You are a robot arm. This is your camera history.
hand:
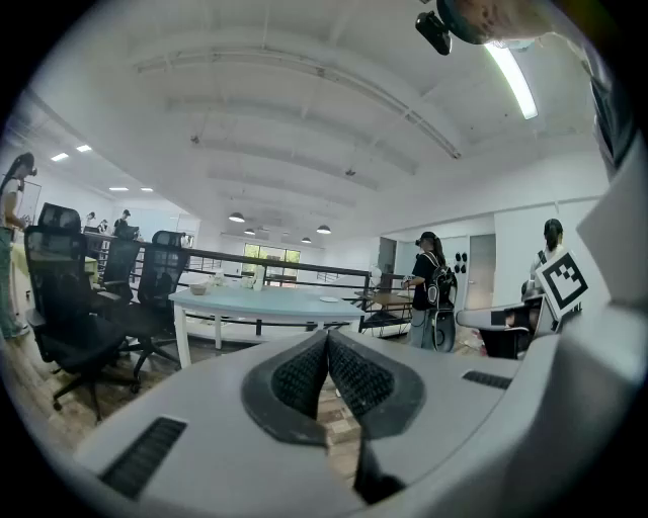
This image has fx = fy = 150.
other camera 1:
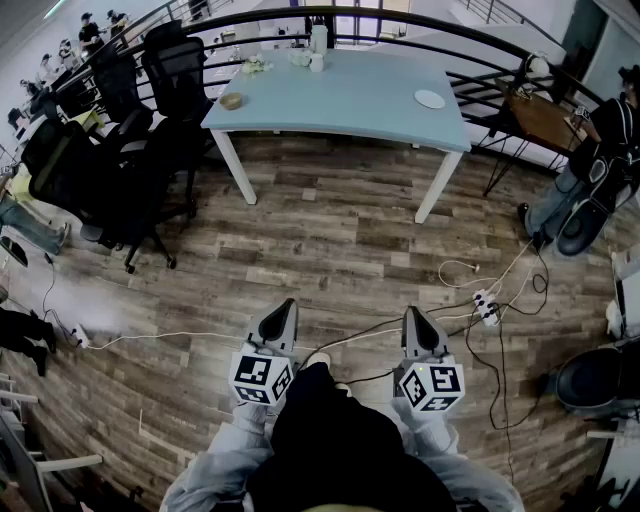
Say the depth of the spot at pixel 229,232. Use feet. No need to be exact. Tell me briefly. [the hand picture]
19ft.
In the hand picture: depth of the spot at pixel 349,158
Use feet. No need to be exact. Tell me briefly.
Close to 11ft.
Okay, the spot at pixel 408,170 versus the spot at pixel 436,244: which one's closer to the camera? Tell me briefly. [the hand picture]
Pretty sure it's the spot at pixel 436,244.
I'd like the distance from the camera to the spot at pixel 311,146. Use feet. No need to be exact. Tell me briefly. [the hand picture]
10ft or so.
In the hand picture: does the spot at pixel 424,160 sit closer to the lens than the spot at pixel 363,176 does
Yes
